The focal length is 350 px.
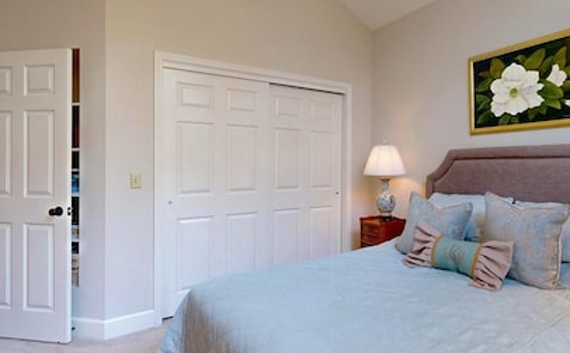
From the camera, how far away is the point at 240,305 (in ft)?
5.00

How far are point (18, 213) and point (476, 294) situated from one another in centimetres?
303

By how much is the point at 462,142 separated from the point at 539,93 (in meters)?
0.70

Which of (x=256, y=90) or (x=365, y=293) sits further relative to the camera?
(x=256, y=90)

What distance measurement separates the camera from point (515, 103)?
2.39 meters

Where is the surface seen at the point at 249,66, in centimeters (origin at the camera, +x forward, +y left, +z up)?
(321, 30, 99)

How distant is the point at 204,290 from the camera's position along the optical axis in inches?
71.1

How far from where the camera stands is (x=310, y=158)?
3671 mm

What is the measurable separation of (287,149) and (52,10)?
83.0 inches

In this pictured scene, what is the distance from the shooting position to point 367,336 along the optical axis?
1187 mm

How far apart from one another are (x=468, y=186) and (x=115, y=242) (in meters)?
2.72

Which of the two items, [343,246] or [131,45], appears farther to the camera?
[343,246]

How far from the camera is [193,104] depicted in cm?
305

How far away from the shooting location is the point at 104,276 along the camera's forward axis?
9.03ft

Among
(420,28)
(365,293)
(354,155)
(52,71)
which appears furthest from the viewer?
(354,155)

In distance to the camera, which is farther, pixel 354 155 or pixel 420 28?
pixel 354 155

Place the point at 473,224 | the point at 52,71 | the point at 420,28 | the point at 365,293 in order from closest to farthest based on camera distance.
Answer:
the point at 365,293 < the point at 473,224 < the point at 52,71 < the point at 420,28

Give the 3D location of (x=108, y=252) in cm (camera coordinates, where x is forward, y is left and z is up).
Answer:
(275, 124, -54)

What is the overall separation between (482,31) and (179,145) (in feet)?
8.65

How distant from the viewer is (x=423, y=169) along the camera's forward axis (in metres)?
3.24

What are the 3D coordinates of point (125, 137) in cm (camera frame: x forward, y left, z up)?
(277, 115, 30)

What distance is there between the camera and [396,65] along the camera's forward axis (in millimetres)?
3519

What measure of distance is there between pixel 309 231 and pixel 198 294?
2.01 metres
